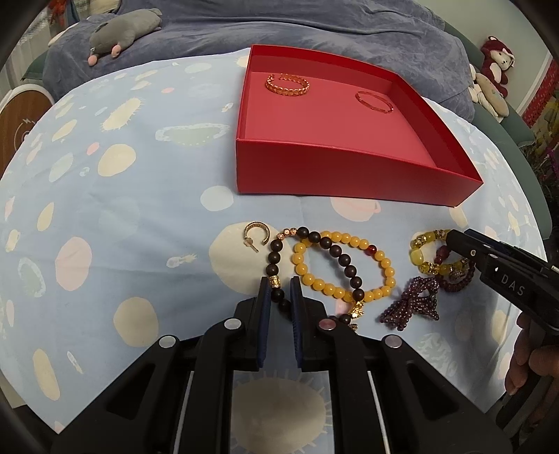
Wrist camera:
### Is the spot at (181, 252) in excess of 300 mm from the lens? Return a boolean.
false

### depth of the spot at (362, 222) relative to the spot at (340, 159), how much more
By about 32 mm.

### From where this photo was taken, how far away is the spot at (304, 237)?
The spot at (304, 237) sits about 142 mm away.

